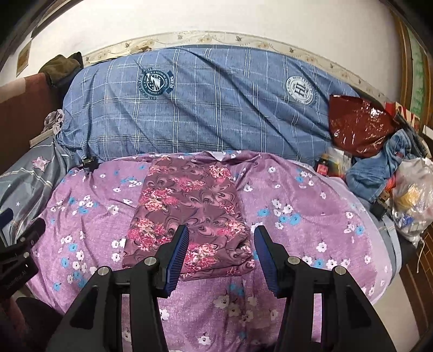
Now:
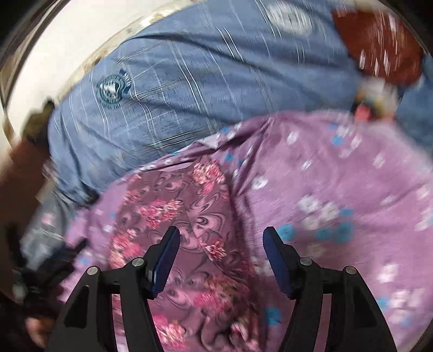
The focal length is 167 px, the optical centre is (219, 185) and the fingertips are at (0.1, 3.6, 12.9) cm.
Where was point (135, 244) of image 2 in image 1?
[173, 197]
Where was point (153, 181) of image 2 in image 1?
[179, 165]
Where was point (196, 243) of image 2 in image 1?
[218, 204]
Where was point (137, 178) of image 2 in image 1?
[166, 159]
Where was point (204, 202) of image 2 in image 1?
[220, 186]
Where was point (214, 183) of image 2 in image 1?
[225, 179]
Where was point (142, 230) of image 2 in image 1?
[178, 190]
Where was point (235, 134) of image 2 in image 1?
[236, 156]
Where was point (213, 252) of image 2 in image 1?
[227, 211]
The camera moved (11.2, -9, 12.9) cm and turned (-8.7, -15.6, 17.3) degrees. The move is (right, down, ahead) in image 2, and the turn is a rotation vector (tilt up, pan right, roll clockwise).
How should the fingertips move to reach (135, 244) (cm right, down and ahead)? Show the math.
Same point in image 1: (173, 197)
Lens distortion: too large to triangulate
Depth by eye ≈ 19.3 cm
Right of the camera ≈ -11.2 cm
Down from the camera ≈ 7.8 cm
From the fingertips = (right, down, depth) - fingertips = (-11.2, 7.8, 19.3) - (0.1, 3.6, 12.9) = (-11.3, 4.2, 6.4) cm
Is that point where the fingertips would close? no
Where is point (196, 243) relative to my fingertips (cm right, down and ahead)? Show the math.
Same point in image 1: (218, 204)
Lens distortion: small
Without the rotation = (218, 204) rotated by (8.7, 15.6, -17.3) degrees = (266, 171)
Disparity in y = 171 - 243 = -72 px
Pixels from centre = 171 - 185 = -14 px
Depth = (focal length * move down - pixels from centre * move ahead) / disparity = (167 * (-9) - (-14) * 12.9) / (-72) = (-1503 - (-180.6)) / (-72) = -1322.4 / (-72) = 18.4 cm
Right of the camera ≈ -2.6 cm
Down from the camera ≈ 6.7 cm
From the fingertips = (right, down, depth) - fingertips = (-2.6, 6.7, 18.4) - (0.1, 3.6, 12.9) = (-2.7, 3.1, 5.5) cm
Is that point where the fingertips would close? no
